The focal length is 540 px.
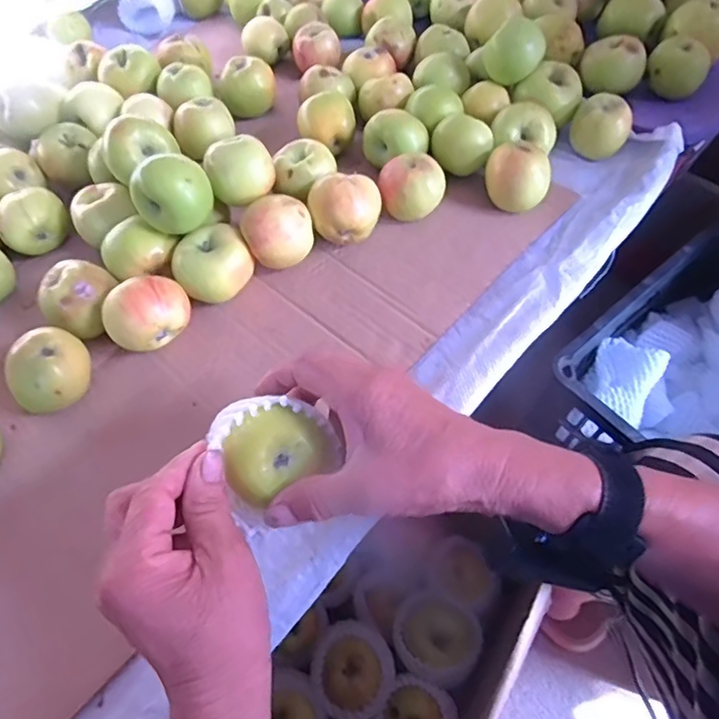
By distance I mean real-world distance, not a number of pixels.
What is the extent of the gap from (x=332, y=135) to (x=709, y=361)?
528 mm

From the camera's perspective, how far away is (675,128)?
53.9 cm

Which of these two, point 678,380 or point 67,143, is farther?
point 678,380

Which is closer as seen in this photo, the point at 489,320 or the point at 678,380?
the point at 489,320

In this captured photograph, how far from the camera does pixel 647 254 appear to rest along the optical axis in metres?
0.839

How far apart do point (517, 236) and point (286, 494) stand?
339 mm

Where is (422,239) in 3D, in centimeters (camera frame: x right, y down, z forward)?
(5.9, -11.3, 51.3)

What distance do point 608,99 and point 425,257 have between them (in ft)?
0.815

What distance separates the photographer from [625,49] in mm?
567

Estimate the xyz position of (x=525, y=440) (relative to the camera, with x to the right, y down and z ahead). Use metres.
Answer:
(0.091, 0.044, 0.300)

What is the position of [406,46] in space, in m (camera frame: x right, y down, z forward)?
(0.055, -0.367, 0.636)

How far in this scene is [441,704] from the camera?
53.8cm

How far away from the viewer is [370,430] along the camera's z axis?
28.3cm

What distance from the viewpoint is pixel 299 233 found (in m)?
0.468

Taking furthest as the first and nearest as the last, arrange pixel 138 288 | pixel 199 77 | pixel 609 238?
pixel 199 77 → pixel 609 238 → pixel 138 288

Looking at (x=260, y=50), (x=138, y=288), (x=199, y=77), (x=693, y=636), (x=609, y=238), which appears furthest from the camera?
(x=260, y=50)

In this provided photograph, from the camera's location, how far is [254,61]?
1.925ft

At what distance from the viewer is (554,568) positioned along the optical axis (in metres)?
0.312

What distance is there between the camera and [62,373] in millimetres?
414

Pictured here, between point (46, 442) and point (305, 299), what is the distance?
24.2cm

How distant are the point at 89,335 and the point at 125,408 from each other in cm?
6.9

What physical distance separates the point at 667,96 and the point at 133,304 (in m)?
0.589

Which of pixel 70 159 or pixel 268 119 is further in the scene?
pixel 268 119
